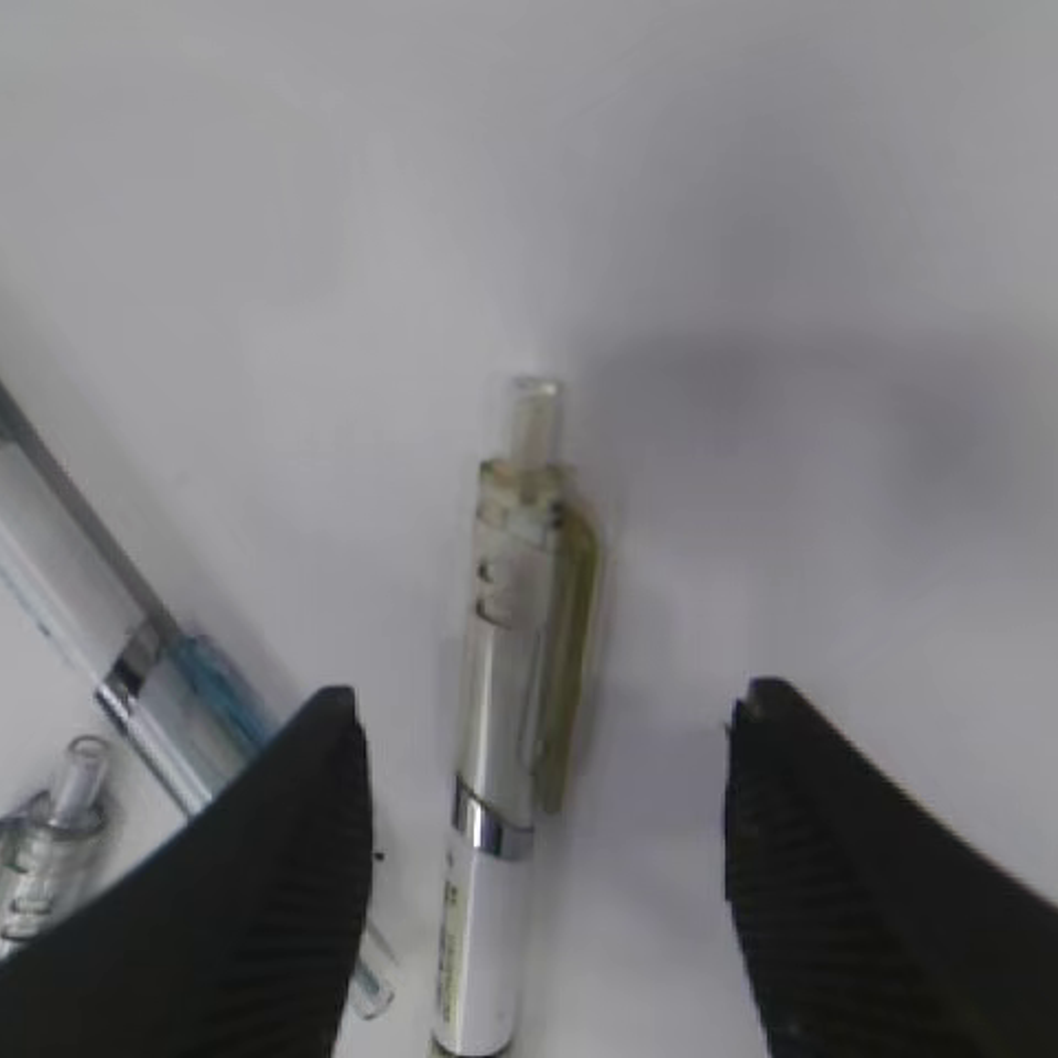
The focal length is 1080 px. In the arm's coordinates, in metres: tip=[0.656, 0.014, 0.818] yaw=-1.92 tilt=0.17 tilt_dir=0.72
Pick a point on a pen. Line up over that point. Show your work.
Pen: pixel (534, 538)
Going straight down, the gripper lands at: (562, 623)
Gap right in the image ≈ -0.003 m
Gap up in the image ≈ 0.012 m
Image right, in the arm's axes = (cos(yaw), sin(yaw)) = (cos(-1.92), sin(-1.92)) = (-0.342, -0.940)
Image up, in the arm's axes = (-sin(yaw), cos(yaw)) = (0.940, -0.342)
Move = gap right × image right + gap up × image up = -0.003 × (-0.342, -0.940) + 0.012 × (0.940, -0.342) = (0.012, -0.001) m
New position = tip + move = (0.656, 0.014) + (0.012, -0.001) = (0.668, 0.013) m
Distance to move = √(0.012² + (-0.001)²) = 0.012 m
Lined up already (within 0.02 m)? 0.012 < 0.02, so yes
